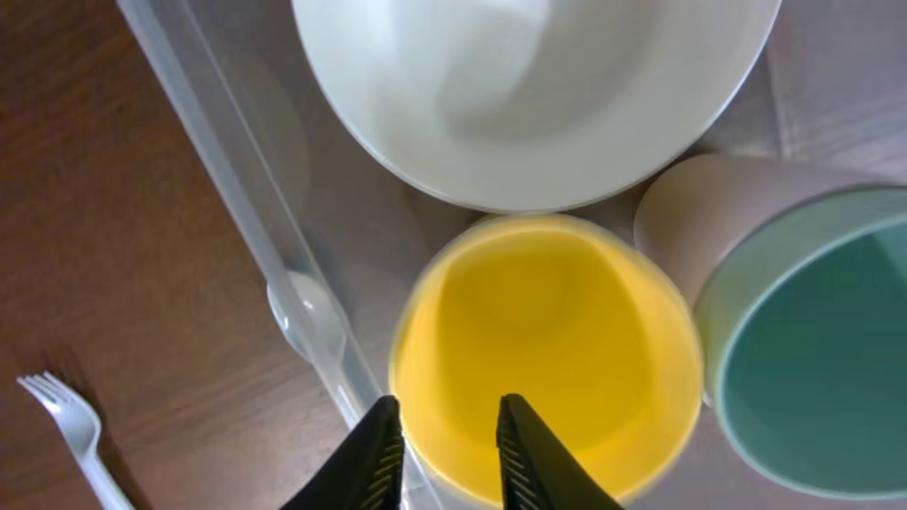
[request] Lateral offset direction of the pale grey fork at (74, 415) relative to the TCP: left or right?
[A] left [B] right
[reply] A
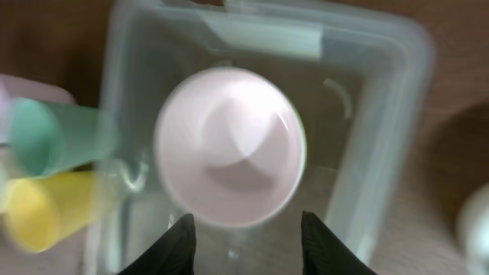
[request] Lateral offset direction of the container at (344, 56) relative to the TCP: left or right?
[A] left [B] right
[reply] B
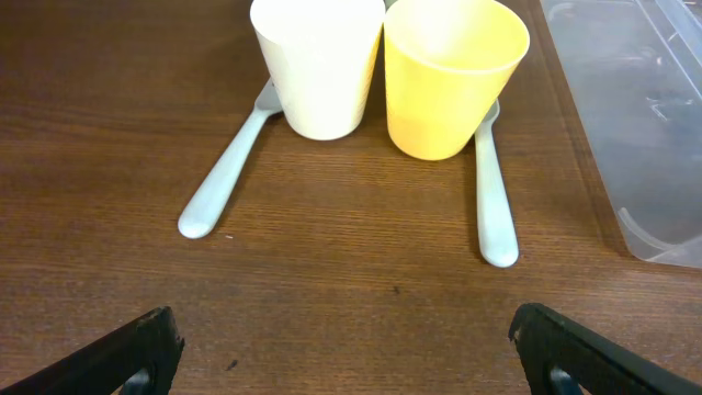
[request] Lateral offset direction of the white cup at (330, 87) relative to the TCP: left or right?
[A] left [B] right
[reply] A
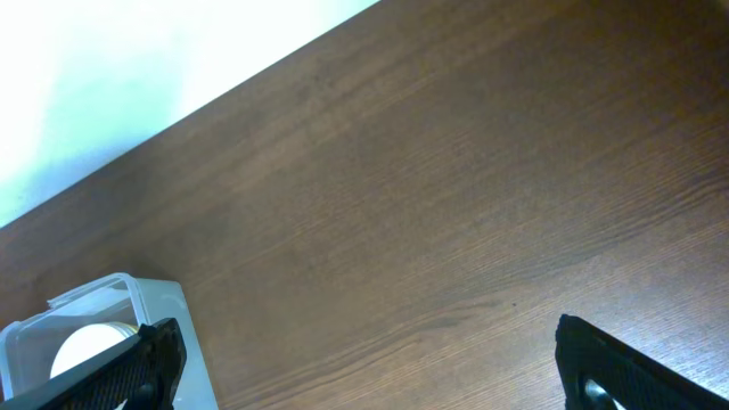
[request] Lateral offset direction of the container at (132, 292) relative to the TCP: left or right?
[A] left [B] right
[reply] A
